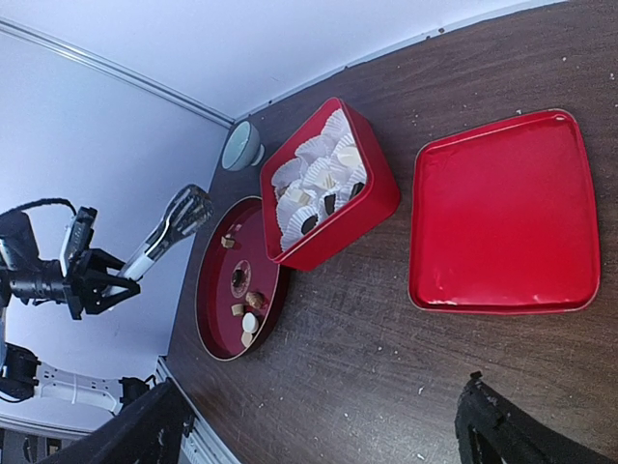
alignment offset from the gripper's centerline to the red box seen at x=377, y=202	right: 7 cm; down: 3 cm
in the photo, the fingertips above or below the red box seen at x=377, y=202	below
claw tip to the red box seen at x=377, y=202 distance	28 cm
